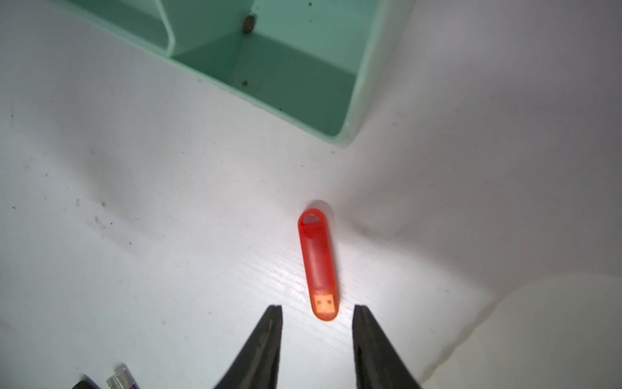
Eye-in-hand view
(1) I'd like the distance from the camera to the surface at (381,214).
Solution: Approx. 0.120 m
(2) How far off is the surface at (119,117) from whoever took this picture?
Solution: Approx. 0.150 m
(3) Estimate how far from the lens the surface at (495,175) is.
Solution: Approx. 0.106 m
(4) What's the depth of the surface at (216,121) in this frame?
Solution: Approx. 0.134 m
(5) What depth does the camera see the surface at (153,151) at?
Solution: Approx. 0.148 m
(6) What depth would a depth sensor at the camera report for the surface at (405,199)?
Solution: Approx. 0.116 m
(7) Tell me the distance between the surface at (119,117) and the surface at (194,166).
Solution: Approx. 0.066 m
